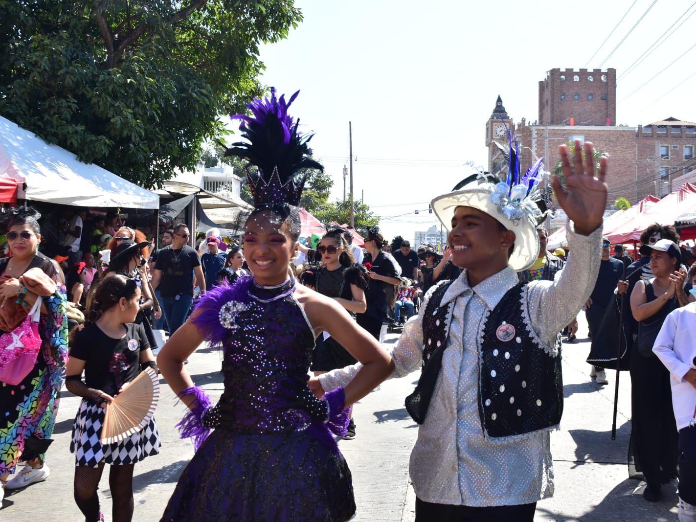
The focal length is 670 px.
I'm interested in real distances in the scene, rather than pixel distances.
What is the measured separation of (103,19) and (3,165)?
503 centimetres

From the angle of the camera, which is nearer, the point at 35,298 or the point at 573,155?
the point at 573,155

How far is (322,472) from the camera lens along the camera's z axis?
2489 millimetres

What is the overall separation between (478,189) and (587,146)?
55cm

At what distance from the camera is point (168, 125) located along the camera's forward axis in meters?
14.3

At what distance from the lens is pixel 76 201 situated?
988 centimetres

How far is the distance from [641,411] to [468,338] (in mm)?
3044

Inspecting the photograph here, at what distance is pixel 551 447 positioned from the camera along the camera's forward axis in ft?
19.4

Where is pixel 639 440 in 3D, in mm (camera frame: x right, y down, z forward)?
(2138, 1317, 4887)

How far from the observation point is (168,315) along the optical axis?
33.4ft

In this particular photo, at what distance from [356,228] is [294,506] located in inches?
1959

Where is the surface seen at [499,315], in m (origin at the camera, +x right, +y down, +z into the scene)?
(0.57, 0.21, 2.53)

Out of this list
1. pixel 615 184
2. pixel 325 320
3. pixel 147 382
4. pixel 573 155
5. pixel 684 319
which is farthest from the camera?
pixel 615 184

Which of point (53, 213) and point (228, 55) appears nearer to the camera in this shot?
point (53, 213)

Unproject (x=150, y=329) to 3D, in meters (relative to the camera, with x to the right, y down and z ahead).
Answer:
(-1.48, 0.51, 5.03)

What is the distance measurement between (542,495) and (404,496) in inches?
95.1

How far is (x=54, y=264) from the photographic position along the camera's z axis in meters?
4.85

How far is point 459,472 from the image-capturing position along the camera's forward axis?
2455mm

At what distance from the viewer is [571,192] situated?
2.19m

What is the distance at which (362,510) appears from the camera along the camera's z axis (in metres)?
4.48

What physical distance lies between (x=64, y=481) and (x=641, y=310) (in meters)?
4.48

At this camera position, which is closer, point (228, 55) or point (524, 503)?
point (524, 503)

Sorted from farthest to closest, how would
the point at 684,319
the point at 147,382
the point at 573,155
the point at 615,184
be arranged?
the point at 615,184
the point at 684,319
the point at 147,382
the point at 573,155
